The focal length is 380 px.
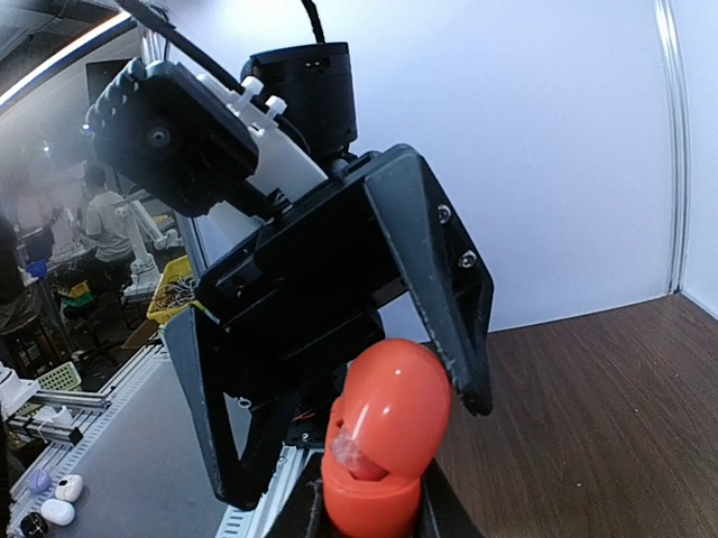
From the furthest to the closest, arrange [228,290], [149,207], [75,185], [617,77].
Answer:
[75,185] → [149,207] → [617,77] → [228,290]

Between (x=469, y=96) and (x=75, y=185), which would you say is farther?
(x=75, y=185)

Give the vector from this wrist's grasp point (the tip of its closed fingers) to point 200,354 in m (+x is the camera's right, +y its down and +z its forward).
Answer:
(-0.059, -0.024, 0.030)

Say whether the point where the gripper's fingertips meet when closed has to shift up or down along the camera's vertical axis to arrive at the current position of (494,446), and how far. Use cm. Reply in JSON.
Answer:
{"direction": "down", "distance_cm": 17.1}

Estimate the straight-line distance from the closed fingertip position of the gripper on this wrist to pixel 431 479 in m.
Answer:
0.02

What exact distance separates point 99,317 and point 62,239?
2.615ft

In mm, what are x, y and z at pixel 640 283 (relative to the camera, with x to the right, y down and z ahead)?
(600, 36, 679)

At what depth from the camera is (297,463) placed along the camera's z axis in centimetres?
45.5

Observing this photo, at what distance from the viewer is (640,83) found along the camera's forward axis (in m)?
0.54

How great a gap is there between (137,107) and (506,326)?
76.1cm

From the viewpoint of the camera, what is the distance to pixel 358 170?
13.1cm

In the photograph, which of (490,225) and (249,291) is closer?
(249,291)

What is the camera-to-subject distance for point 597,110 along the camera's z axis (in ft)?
1.89

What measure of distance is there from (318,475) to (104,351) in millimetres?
3427

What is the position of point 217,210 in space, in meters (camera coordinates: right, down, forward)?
(-0.060, -0.023, 0.146)

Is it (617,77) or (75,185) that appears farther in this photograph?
(75,185)

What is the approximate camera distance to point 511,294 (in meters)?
0.71

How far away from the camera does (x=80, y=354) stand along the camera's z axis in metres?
2.56

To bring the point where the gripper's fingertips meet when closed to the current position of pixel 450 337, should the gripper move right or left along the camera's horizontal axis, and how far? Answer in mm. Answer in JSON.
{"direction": "right", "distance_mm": 17}

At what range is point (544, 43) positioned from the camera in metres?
0.55

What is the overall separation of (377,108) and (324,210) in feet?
1.80

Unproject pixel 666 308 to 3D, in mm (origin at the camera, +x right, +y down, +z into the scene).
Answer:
(597, 83, 584)

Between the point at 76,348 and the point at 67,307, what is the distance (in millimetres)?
363

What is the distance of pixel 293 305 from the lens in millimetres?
156

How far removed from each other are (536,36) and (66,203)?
3.53m

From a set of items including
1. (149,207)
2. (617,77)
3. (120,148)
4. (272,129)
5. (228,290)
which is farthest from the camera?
(149,207)

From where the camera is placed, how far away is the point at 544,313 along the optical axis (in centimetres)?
71.8
